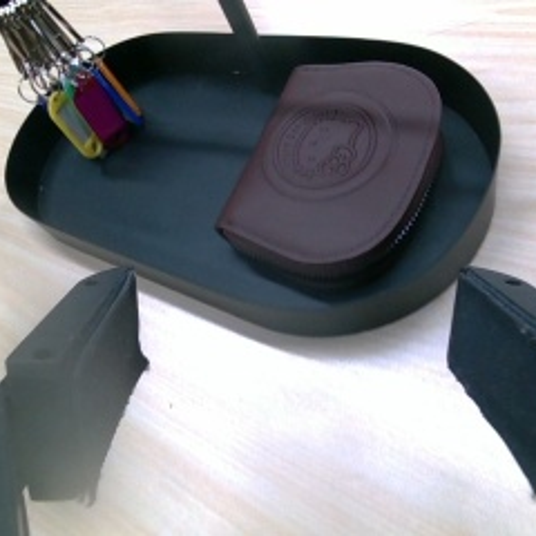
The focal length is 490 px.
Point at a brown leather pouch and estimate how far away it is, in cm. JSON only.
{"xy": [329, 193], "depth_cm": 21.0}
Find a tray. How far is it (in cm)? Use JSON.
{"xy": [128, 206], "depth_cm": 29.4}
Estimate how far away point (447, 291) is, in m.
0.20
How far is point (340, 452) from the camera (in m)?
0.18
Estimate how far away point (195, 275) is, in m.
0.25
